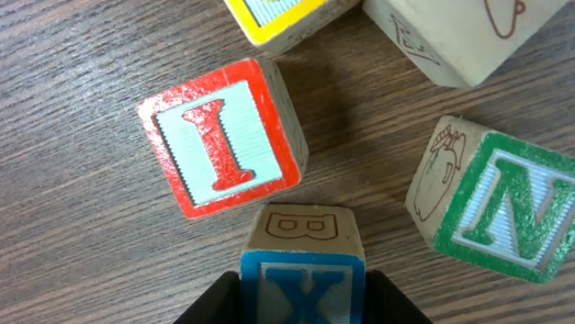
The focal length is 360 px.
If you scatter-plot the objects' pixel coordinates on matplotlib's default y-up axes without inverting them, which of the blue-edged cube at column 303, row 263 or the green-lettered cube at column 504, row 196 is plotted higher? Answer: The blue-edged cube.
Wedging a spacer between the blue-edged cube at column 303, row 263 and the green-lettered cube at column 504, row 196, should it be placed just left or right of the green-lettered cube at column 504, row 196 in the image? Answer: Left.
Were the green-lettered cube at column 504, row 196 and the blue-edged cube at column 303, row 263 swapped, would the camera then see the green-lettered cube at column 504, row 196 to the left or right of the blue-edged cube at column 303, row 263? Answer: Left.
